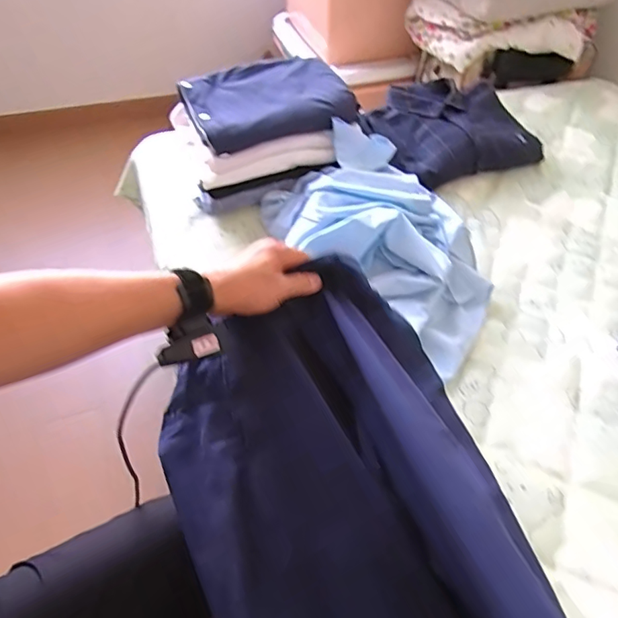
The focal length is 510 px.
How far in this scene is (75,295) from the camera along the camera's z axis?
1.307ft

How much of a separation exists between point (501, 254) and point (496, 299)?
0.339 ft

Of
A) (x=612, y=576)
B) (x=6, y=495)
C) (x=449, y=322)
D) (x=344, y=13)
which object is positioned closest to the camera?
(x=612, y=576)

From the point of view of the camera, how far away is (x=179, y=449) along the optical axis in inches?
22.26

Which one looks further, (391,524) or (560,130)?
(560,130)

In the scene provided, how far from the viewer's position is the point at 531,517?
0.601 meters

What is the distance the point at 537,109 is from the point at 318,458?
1094mm

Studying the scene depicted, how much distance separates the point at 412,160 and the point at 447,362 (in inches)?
17.50

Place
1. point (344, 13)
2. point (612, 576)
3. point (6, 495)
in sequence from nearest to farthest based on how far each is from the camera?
point (612, 576), point (6, 495), point (344, 13)

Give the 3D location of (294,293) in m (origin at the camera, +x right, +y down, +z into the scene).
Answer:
(-0.016, -0.017, 0.569)

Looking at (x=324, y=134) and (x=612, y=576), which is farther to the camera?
(x=324, y=134)

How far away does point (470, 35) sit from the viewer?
4.181 feet

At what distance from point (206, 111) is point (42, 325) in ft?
1.959

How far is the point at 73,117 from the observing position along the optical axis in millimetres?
2015

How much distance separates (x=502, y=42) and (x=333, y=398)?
44.77 inches

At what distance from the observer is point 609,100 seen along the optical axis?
1270 mm

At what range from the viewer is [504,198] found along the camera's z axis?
3.244ft

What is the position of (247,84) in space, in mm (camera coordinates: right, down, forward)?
(-110, -401, 909)

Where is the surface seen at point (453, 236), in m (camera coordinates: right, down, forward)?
(0.225, -0.113, 0.801)

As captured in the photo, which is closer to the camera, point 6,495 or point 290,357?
point 290,357

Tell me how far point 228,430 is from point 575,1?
4.396ft

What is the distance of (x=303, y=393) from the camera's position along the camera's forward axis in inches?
21.69

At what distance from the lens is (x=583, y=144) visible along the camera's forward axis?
110.9 centimetres
